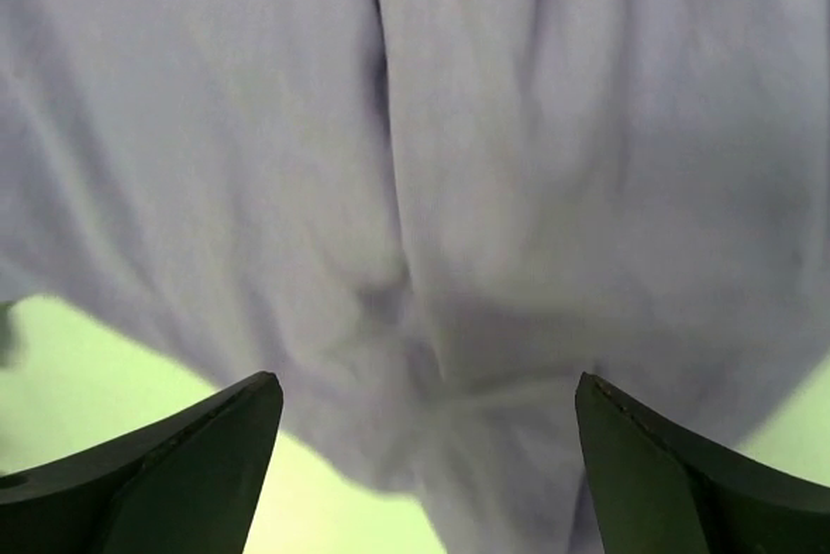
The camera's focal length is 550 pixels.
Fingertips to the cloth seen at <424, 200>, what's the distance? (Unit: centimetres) 7.0
